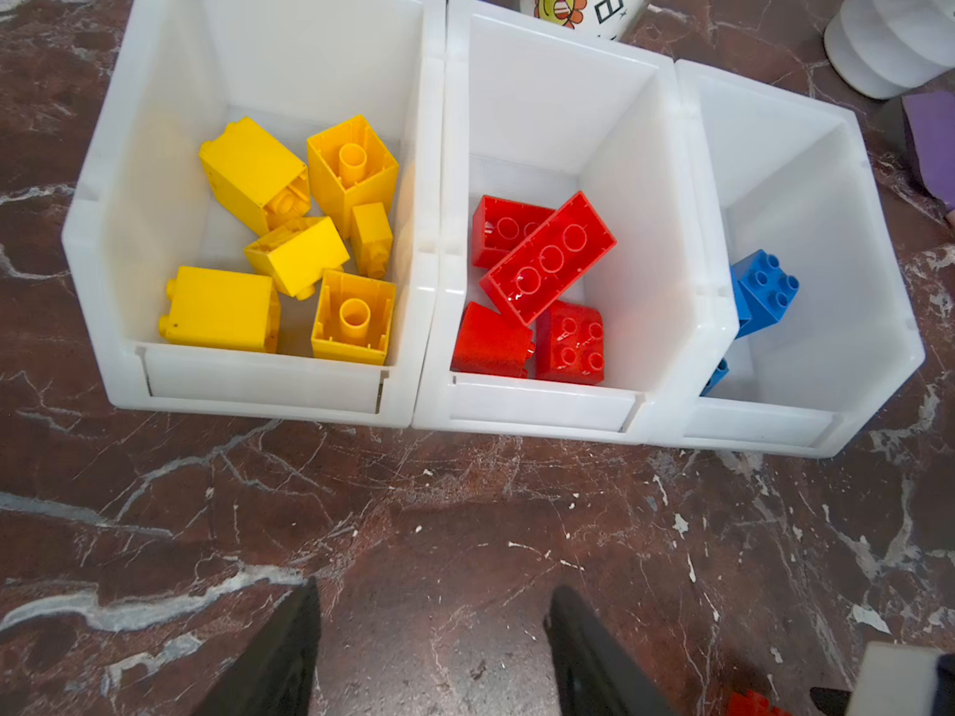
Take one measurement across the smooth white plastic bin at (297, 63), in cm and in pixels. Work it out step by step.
Physical span ≈ 12.1 cm
Edge pixels: (72, 202), (438, 213)
Span in the image = √((438 − 72)² + (213 − 202)²) = 366 px
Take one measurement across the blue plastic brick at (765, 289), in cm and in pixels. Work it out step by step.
Physical span ≈ 4.1 cm
Edge pixels: (763, 251), (768, 326)
Span in the image = √((768 − 763)² + (326 − 251)²) = 75 px
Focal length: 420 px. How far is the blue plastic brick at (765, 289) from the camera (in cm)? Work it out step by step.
Depth = focal length × physical span ÷ span in the image = 420 × 4.1 ÷ 75 = 23.0 cm
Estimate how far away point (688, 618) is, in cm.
22.4
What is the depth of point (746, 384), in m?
0.272
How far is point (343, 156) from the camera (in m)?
0.203
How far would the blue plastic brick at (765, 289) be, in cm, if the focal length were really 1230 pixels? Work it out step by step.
Depth = focal length × physical span ÷ span in the image = 1230 × 4.1 ÷ 75 = 67.2 cm
